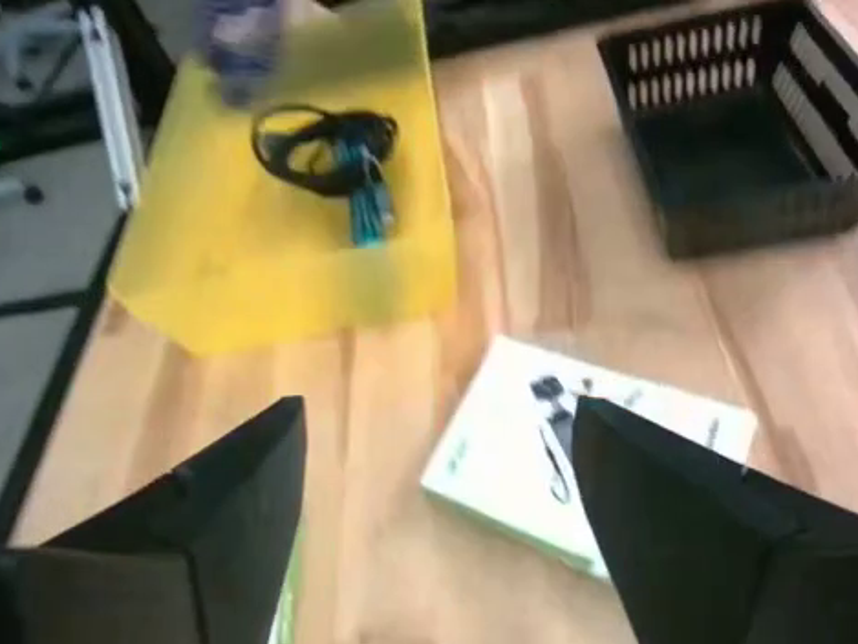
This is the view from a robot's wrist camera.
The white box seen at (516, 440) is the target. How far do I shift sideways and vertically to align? 4.3 cm to the right and 8.1 cm down
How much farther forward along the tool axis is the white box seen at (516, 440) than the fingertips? 12.9 cm
